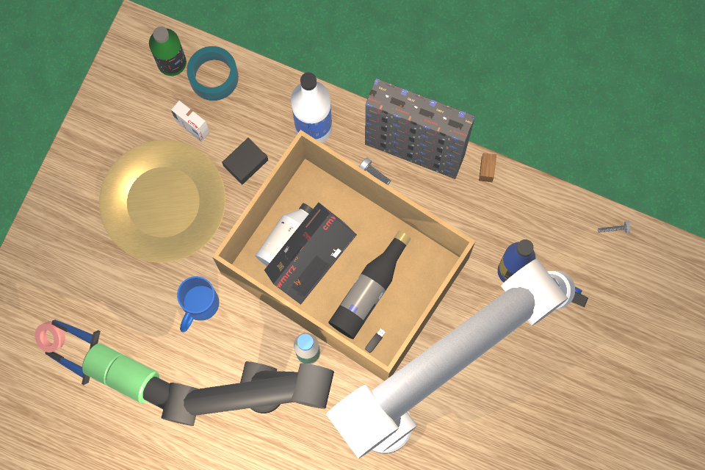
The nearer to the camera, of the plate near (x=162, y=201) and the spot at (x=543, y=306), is the spot at (x=543, y=306).
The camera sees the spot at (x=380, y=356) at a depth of 2.79 m.
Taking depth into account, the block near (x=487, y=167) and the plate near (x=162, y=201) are 0.66 m apart.
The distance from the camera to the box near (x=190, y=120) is 2.81 m.
